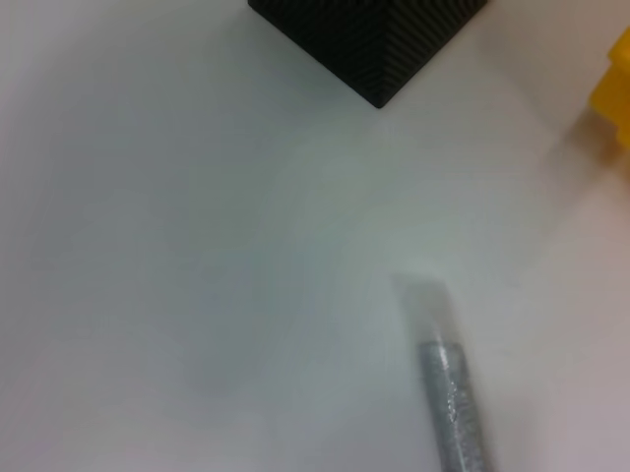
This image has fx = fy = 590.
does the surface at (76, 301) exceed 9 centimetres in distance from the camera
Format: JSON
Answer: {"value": true}
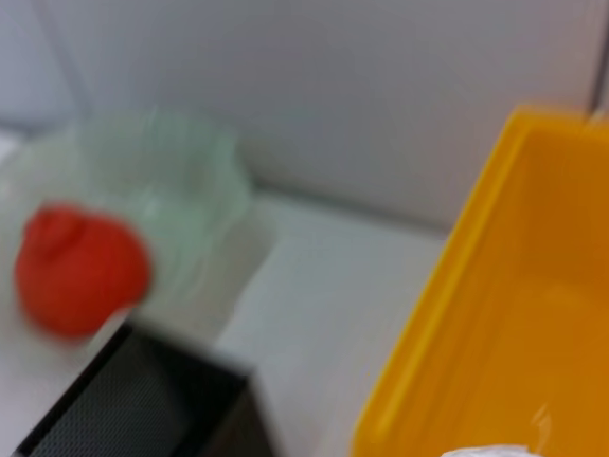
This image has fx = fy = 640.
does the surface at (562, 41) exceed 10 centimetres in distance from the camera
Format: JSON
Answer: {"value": true}
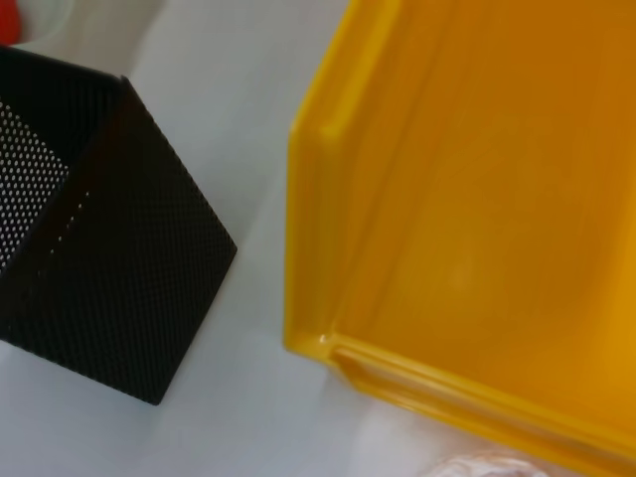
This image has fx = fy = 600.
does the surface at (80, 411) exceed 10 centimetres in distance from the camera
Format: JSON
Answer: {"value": true}
